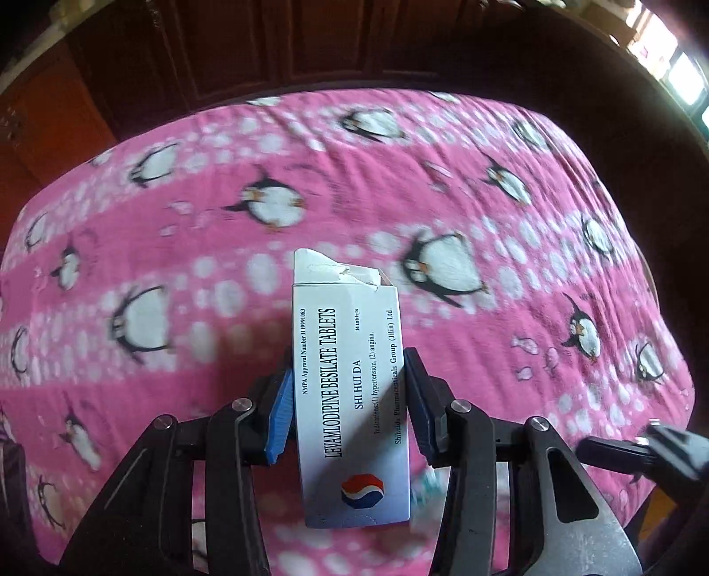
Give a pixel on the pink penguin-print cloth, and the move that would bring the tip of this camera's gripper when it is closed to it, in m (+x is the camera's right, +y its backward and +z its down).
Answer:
(443, 187), offset (0.068, -0.050, -0.109)

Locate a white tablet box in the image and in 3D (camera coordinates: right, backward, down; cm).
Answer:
(351, 399), at (0.0, -10.0, 4.3)

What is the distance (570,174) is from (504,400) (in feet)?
0.851

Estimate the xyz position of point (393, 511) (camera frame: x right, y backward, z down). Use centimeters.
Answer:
(1.8, -8.7, 9.4)

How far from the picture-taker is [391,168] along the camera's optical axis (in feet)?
0.598

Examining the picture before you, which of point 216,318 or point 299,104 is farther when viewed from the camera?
point 299,104

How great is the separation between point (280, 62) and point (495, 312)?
115.3 cm

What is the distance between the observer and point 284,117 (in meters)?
0.195

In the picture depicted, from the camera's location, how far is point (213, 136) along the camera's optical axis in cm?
18.3

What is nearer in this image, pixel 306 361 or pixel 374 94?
pixel 306 361

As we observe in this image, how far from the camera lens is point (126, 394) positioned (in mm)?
116

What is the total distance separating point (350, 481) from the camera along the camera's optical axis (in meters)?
0.090

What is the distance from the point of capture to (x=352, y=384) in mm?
102

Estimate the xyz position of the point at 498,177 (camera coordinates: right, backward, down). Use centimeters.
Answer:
(12.4, -19.1, -9.4)

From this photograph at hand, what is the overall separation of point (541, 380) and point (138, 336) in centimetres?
25.6

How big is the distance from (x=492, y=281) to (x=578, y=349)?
9.3 cm

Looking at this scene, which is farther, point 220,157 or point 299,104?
point 299,104

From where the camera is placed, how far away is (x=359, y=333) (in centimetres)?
10.8

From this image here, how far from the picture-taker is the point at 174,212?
15.8 centimetres
